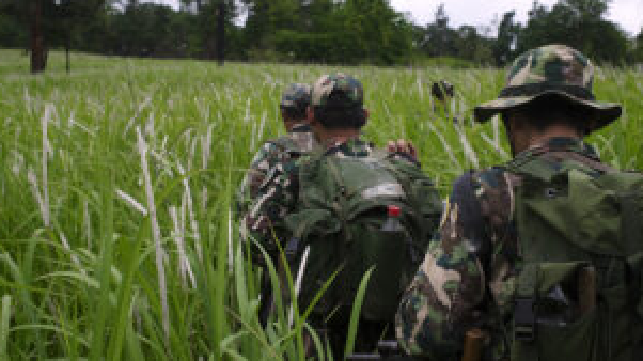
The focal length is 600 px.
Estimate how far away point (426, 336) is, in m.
1.33
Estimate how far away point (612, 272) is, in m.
1.06
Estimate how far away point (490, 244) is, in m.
1.30
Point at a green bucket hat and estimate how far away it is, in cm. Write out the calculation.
Pixel: (550, 82)
Edge pixels: (479, 105), (620, 105)
Apparent span = 620 - 479 = 141 px
Actual span ≈ 33.3 cm
Depth = focal length · actual span / apparent span = 600 · 33.3 / 141 = 141.7 cm
